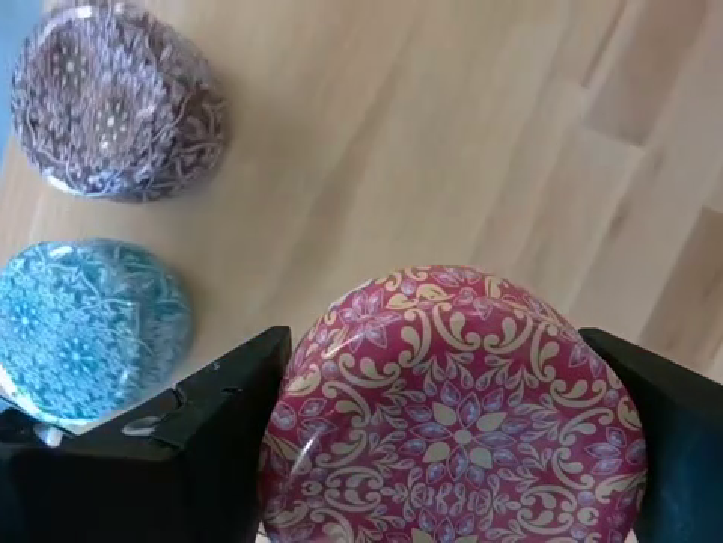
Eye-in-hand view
Operator: Can you measure the blue holder at 83,328 to the pink holder at 455,409?
[a] 13.8cm
[b] 6.3cm
[c] 2.9cm
Robot: [a] 13.8cm
Operator: What is the depth value of the pink holder at 455,409?
[a] 6.9cm
[b] 14.0cm
Robot: [a] 6.9cm
Operator: Which sits closer to the camera, point 594,308 or the blue holder at 83,328, in this frame?
[a] the blue holder at 83,328
[b] point 594,308
Robot: [a] the blue holder at 83,328
Operator: Which one is less deep in the scene, point 21,495 or point 88,115?
[a] point 21,495
[b] point 88,115
Robot: [a] point 21,495
Operator: What's the range from the camera to point 344,264?
[a] 26.1cm
[b] 18.0cm
Robot: [b] 18.0cm
Operator: Can you tell me whether point 175,302 or point 484,338 is closer to the camera?
[a] point 484,338
[b] point 175,302
Robot: [a] point 484,338
Operator: what is distance of point 29,368 to the camera
[a] 16.6cm
[b] 11.1cm
Robot: [a] 16.6cm
